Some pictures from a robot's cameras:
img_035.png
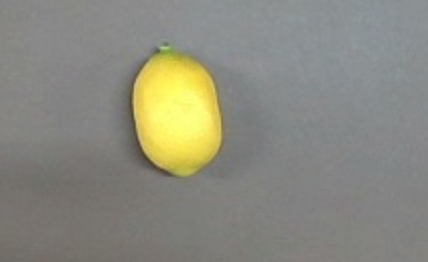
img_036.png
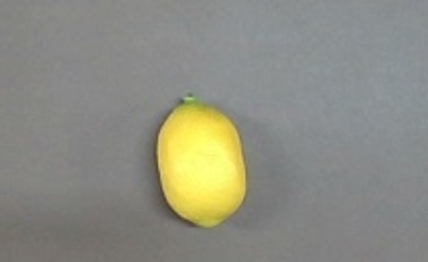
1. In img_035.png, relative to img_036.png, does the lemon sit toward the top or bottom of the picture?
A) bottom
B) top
B
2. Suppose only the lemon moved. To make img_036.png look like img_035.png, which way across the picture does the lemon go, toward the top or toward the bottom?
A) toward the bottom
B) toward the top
B
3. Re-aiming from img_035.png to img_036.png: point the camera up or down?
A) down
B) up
B
